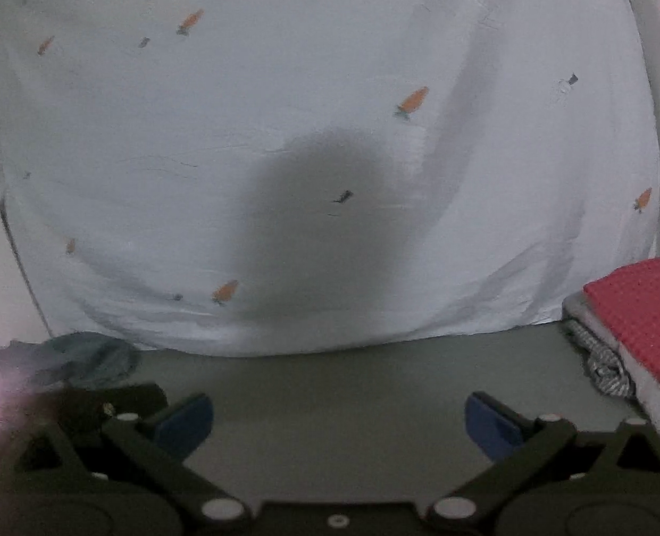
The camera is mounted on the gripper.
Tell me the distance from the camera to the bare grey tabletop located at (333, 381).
approximately 69.2 cm
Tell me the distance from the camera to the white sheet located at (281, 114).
approximately 67.8 cm
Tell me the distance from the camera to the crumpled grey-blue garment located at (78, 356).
approximately 77.8 cm
